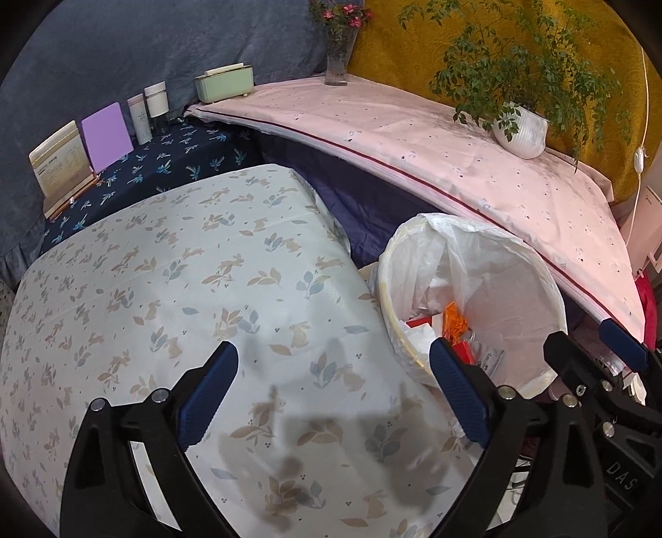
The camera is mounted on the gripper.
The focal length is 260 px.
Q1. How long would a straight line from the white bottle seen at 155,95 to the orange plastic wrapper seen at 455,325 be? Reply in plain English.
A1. It's about 42.6 inches.

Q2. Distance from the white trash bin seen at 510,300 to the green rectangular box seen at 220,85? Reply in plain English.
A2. ~37.3 inches

